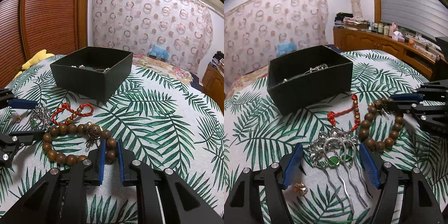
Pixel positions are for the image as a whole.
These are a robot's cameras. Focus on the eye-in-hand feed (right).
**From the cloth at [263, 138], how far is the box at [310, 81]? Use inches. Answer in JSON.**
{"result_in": 4.4}

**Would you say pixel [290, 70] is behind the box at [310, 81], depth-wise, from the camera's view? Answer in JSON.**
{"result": true}

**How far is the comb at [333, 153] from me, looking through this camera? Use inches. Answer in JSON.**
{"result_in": 4.7}

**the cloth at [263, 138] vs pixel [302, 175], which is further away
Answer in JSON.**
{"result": "cloth at [263, 138]"}

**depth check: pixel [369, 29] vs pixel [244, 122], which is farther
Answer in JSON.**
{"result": "pixel [369, 29]"}

